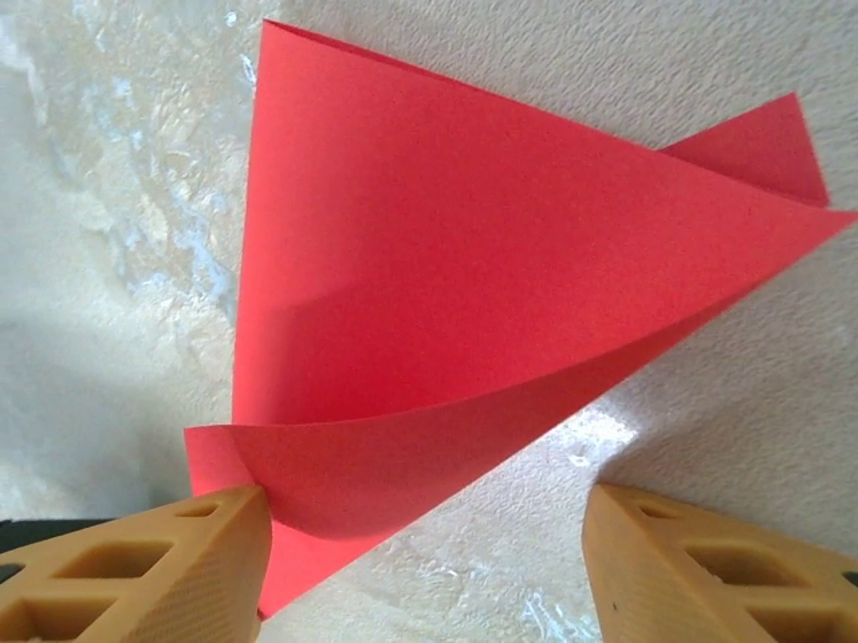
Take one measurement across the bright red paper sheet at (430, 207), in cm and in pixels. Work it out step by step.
Actual span ≈ 7.3 cm
Endpoints: (316, 34), (567, 415)
Apparent span = √((567 - 316)² + (415 - 34)²) = 456 px
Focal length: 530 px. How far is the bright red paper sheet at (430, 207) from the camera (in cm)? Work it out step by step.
Depth = focal length × actual span / apparent span = 530 × 7.3 / 456 = 8.5 cm
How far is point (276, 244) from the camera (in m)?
0.10
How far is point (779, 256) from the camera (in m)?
0.07
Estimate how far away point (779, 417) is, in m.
0.07
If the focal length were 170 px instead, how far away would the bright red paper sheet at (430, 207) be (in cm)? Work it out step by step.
Depth = focal length × actual span / apparent span = 170 × 7.3 / 456 = 2.7 cm
